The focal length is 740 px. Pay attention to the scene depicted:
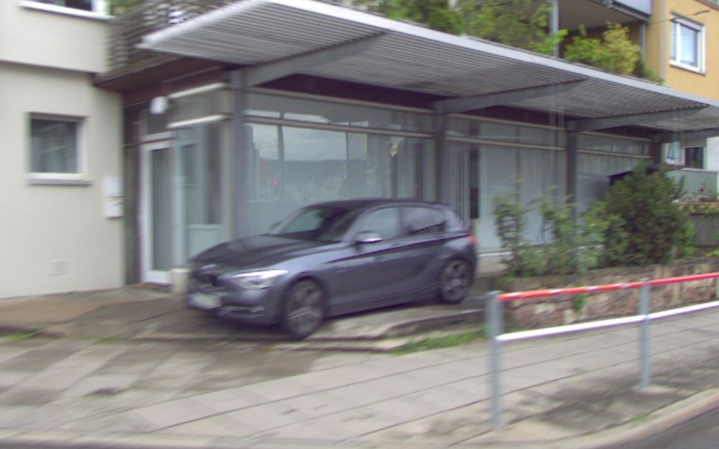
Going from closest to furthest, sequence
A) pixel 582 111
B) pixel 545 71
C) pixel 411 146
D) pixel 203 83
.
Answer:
pixel 203 83 → pixel 545 71 → pixel 411 146 → pixel 582 111

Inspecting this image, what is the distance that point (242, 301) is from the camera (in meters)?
7.76

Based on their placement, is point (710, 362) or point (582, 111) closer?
point (710, 362)

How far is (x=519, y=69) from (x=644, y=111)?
5.58 meters

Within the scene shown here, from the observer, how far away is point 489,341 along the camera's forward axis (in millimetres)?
8712

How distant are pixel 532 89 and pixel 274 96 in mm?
4064

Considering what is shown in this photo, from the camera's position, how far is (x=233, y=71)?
1002 centimetres

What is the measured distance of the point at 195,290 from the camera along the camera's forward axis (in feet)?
26.2

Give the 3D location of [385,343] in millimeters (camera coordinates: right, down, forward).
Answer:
(272, 1212, 7897)

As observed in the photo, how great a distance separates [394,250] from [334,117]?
3.52 m

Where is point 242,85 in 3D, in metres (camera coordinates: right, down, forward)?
(-1.59, -1.81, 9.88)

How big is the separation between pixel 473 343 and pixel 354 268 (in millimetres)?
1574

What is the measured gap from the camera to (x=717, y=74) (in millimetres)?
22553

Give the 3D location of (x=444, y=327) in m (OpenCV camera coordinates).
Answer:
(1.00, 1.17, 8.89)

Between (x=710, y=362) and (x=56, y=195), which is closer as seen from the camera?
(x=710, y=362)

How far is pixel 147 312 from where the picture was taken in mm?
8978

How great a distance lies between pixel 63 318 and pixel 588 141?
41.9 ft

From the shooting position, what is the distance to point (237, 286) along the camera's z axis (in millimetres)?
7847

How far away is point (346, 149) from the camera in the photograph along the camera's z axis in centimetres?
1200

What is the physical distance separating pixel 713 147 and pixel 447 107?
1384cm

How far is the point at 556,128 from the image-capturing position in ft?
54.0

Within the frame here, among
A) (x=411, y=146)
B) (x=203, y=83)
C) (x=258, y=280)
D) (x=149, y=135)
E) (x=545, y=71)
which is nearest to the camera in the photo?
(x=258, y=280)

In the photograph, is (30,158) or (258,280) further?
(30,158)
